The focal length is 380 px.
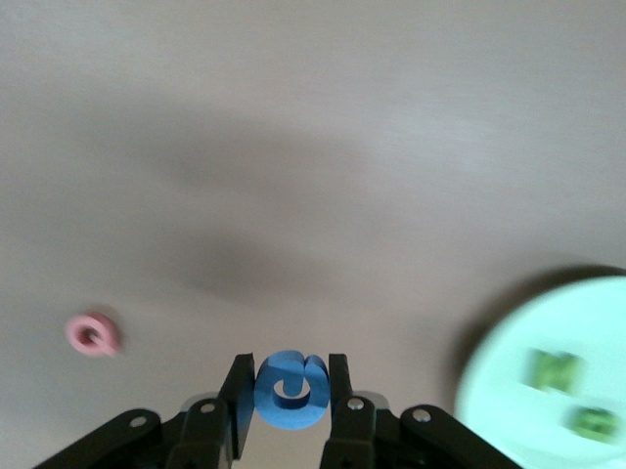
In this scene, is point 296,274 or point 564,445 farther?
point 564,445

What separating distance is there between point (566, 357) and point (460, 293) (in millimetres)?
95

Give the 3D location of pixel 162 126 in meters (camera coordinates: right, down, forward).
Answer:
(-0.101, -0.073, 0.249)

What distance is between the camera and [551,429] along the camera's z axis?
0.293m

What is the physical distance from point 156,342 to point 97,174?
0.431 feet

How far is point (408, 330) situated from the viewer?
281mm

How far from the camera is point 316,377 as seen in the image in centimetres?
14.3

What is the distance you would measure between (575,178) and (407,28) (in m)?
0.147

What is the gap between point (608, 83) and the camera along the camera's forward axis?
0.232 m

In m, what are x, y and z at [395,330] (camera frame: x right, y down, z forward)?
(0.060, 0.070, 0.281)

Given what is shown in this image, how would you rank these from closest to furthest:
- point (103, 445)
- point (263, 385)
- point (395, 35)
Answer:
point (103, 445)
point (263, 385)
point (395, 35)

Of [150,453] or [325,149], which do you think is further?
[325,149]

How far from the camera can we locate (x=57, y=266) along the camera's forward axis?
0.909 ft

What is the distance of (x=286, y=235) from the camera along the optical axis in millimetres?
265

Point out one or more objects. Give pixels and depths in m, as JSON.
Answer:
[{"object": "blue letter", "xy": [290, 390], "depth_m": 0.144}]

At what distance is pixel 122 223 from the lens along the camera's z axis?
0.267 m

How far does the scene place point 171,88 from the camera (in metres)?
0.243

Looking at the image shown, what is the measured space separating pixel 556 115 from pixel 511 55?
0.048 metres
